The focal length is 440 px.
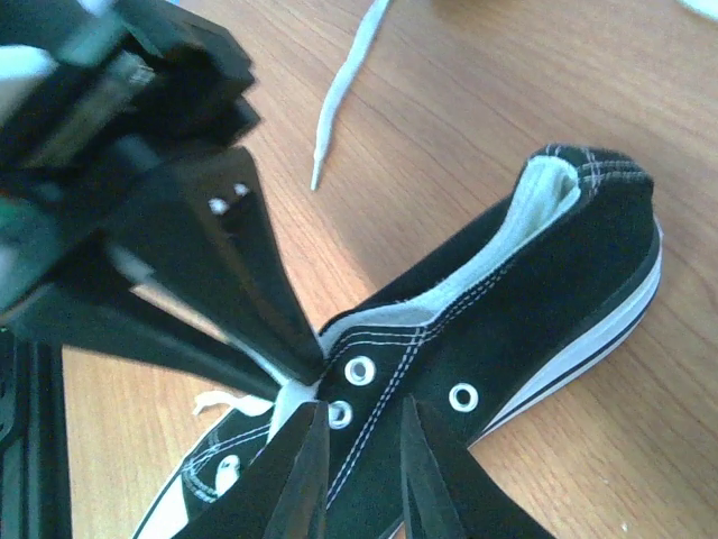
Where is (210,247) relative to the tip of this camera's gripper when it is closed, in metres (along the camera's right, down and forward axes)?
(-0.036, -0.039, 0.008)

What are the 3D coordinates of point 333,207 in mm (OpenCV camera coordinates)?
(-15, -35, 249)

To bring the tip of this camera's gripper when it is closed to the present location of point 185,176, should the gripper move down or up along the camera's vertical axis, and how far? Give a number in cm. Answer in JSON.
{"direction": "up", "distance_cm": 5.5}

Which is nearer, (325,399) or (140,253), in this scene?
(140,253)

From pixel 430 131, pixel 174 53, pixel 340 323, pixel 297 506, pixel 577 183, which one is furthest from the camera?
pixel 430 131

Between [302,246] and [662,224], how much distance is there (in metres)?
0.170

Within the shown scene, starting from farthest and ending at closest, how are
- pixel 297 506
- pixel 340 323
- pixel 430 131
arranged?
1. pixel 430 131
2. pixel 340 323
3. pixel 297 506

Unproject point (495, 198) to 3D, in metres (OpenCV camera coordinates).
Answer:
(0.062, -0.032, 0.201)

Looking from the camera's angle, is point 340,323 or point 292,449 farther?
point 340,323

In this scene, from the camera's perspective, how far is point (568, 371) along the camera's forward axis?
0.145 meters

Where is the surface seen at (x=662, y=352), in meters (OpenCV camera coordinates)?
(0.102, 0.028, 0.147)

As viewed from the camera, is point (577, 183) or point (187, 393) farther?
point (187, 393)

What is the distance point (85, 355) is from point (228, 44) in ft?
0.926

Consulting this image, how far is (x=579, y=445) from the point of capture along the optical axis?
14.9cm

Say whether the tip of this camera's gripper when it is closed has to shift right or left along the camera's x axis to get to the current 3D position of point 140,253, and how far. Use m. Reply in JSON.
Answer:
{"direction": "left", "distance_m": 0.051}

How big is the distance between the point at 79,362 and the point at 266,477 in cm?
32.3

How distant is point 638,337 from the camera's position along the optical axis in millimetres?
152

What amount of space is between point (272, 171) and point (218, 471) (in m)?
0.185

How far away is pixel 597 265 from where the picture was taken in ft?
0.443

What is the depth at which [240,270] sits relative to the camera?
0.113 metres

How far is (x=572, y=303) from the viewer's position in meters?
0.136

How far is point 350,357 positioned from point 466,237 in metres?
0.060

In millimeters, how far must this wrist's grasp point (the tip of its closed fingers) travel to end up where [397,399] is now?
53

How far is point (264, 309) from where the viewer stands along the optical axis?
121 millimetres

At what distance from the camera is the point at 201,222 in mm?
100

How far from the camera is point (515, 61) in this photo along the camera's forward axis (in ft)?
0.735

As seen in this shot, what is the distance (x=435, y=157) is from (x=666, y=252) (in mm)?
112
